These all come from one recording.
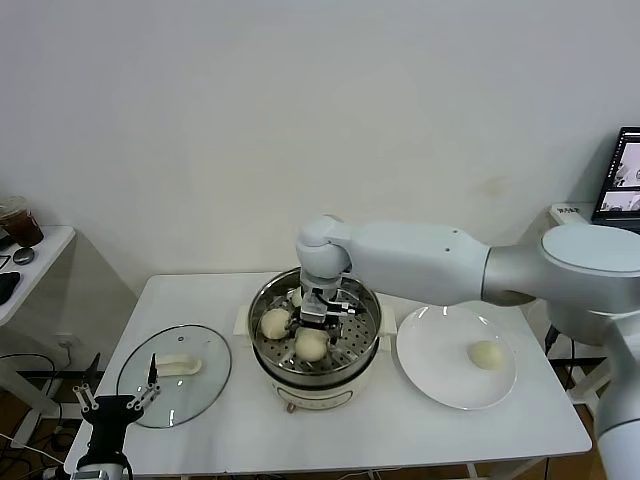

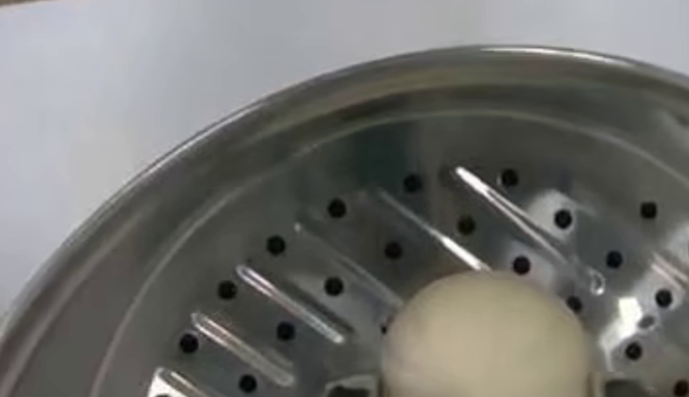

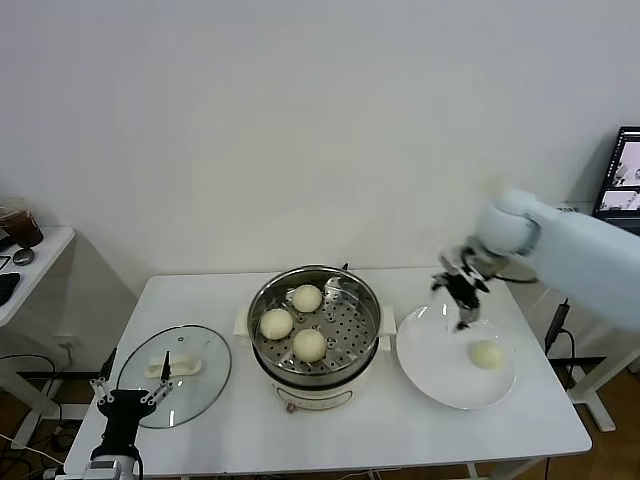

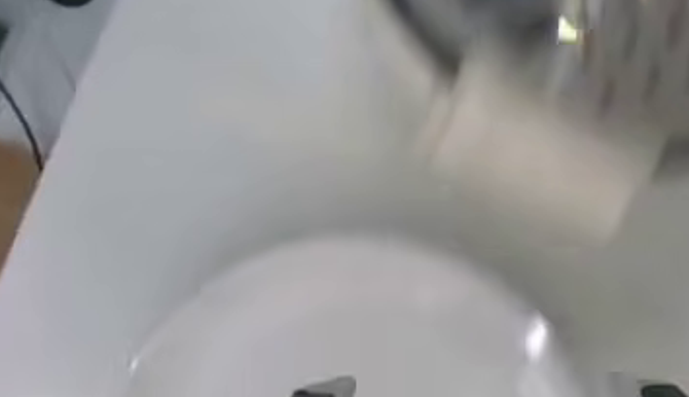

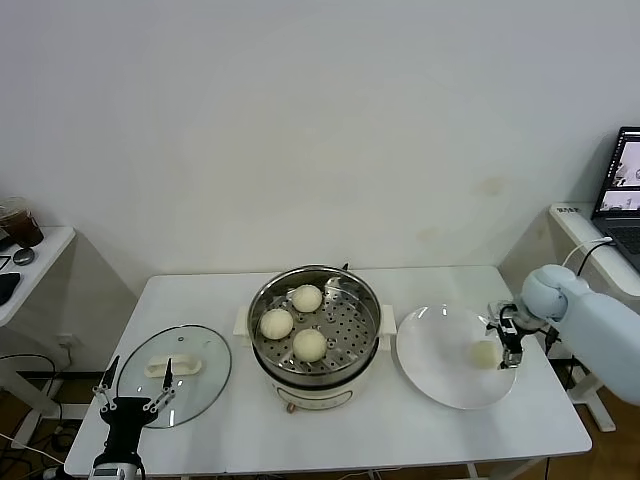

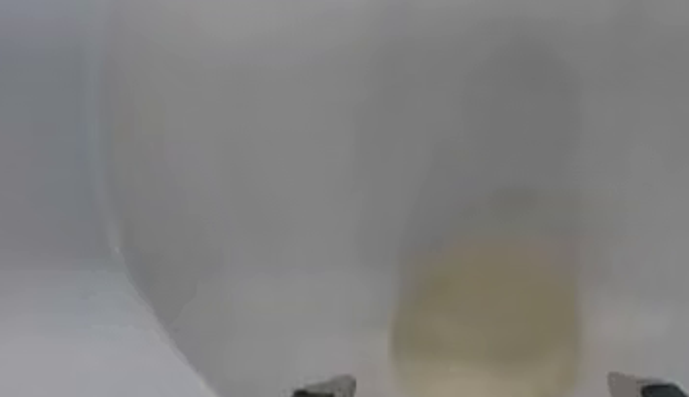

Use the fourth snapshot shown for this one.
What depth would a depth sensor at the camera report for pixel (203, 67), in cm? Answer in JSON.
{"result_cm": 43.6}
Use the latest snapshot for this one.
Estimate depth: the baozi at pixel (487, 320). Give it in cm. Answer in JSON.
{"result_cm": 26.8}
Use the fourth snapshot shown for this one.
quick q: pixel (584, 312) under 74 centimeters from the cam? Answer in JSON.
{"result": true}
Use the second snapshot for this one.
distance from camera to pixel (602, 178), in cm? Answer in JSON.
{"result_cm": 22.4}
